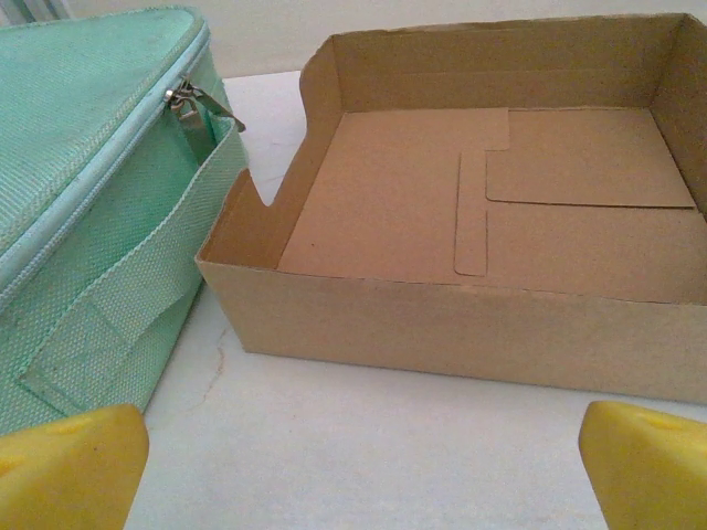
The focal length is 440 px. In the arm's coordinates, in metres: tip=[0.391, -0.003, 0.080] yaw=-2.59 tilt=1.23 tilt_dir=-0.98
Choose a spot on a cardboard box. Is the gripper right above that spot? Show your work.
Cardboard box: pixel (484, 214)
Where the gripper would land: (382, 515)
Error right in the image: about 0.059 m
Error up in the image: about 0.138 m
Image right, in the arm's axes = (cos(yaw), sin(yaw)) = (cos(-2.59), sin(-2.59)) = (-0.852, -0.524)
Image up, in the arm's axes = (-sin(yaw), cos(yaw)) = (0.524, -0.852)
Move = error right * image right + error up * image up = 0.059 * (-0.852, -0.524) + 0.138 * (0.524, -0.852) = (0.022, -0.148) m
Target = tip + move = (0.391, -0.003) + (0.022, -0.148) = (0.413, -0.151) m
Length of the move = sqrt(0.022^2 + (-0.148)^2) = 0.150 m
Lined up (within 0.02 m)? 0.150 >= 0.02, so no
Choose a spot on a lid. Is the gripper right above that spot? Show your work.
Lid: pixel (74, 76)
Where the gripper would land: (382, 515)
Error right in the image: about -0.133 m
Error up in the image: about 0.167 m
Image right, in the arm's axes = (cos(yaw), sin(yaw)) = (cos(-2.59), sin(-2.59)) = (-0.852, -0.524)
Image up, in the arm's axes = (-sin(yaw), cos(yaw)) = (0.524, -0.852)
Move = error right * image right + error up * image up = -0.133 * (-0.852, -0.524) + 0.167 * (0.524, -0.852) = (0.201, -0.073) m
Target = tip + move = (0.391, -0.003) + (0.201, -0.073) = (0.592, -0.076) m
Length of the move = sqrt(0.201^2 + (-0.073)^2) = 0.214 m
Lined up (within 0.02 m)? 0.214 >= 0.02, so no
